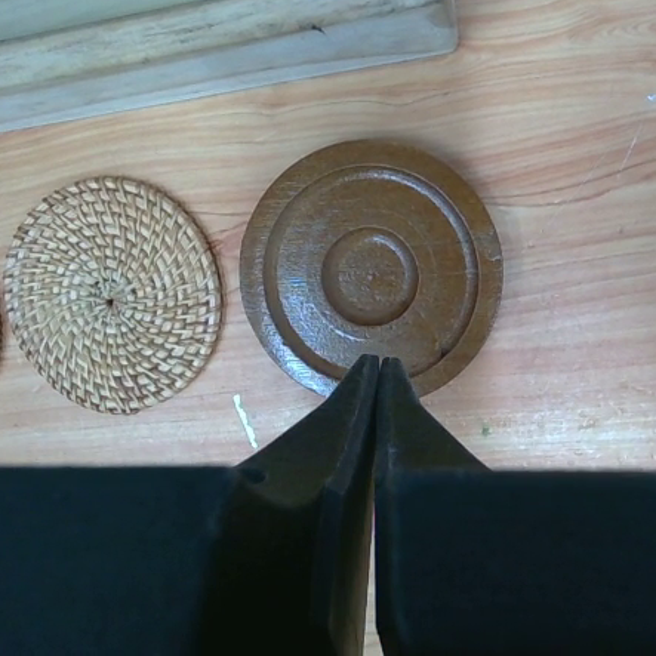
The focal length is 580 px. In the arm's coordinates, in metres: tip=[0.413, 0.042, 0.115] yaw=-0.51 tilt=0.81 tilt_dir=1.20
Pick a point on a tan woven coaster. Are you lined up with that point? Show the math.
Tan woven coaster: at (110, 274)
Spot straight below the gripper: (419, 330)
Gap right in the image ≈ -0.141 m
Gap up in the image ≈ 0.022 m
Image right, in the arm's axes = (cos(yaw), sin(yaw)) = (cos(-0.51), sin(-0.51)) = (0.873, -0.488)
Image up, in the arm's axes = (-sin(yaw), cos(yaw)) = (0.488, 0.873)
Move = gap right * image right + gap up * image up = -0.141 * (0.873, -0.488) + 0.022 * (0.488, 0.873) = (-0.112, 0.088) m
New position = tip + move = (0.413, 0.042) + (-0.112, 0.088) = (0.301, 0.130) m
Distance to move = sqrt((-0.112)^2 + 0.088^2) = 0.142 m
Lined up (within 0.02 m)? 0.142 >= 0.02, so no
